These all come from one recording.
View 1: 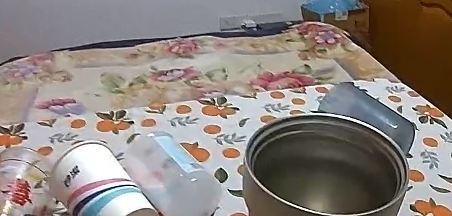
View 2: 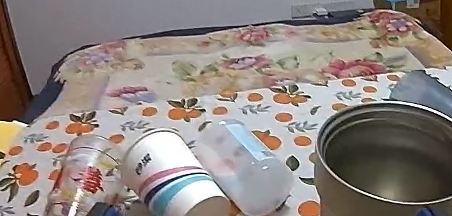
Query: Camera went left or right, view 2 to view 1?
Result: right
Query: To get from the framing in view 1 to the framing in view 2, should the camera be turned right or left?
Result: left
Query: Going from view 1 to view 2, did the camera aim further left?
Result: yes
